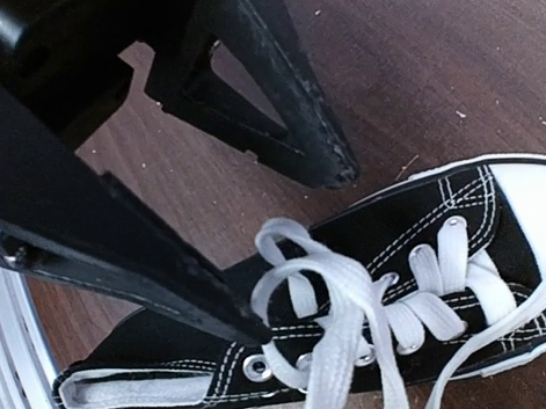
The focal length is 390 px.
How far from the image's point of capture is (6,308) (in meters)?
0.254

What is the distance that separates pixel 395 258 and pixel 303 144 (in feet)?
0.204

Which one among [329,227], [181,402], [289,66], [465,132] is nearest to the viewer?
[289,66]

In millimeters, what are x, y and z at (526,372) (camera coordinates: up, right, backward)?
(-73, 113, -139)

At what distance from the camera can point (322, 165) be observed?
11.3cm

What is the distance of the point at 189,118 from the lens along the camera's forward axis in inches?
5.17

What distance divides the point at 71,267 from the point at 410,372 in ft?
0.369

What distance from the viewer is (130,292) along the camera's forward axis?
0.083 metres

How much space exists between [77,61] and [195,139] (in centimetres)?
15.9

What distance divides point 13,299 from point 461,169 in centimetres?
31.4

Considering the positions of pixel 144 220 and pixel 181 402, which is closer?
pixel 144 220

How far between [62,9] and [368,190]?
16.2 cm

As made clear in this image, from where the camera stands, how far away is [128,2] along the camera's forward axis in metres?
0.082

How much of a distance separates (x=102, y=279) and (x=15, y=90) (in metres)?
0.047

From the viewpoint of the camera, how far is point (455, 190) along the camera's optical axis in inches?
5.71

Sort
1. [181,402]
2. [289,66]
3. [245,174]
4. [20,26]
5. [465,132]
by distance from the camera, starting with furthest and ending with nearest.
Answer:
[245,174] > [465,132] > [181,402] > [289,66] > [20,26]

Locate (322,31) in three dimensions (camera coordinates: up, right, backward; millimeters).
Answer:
(113, 32, -239)

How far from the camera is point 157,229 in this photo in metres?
0.068

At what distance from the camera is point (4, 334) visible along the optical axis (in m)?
0.246

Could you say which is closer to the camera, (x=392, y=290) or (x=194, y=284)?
(x=194, y=284)

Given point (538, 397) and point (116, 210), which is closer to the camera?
point (116, 210)

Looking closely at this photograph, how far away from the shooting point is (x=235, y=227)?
21.0 centimetres

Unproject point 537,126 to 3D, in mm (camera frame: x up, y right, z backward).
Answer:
(43, 139, -173)
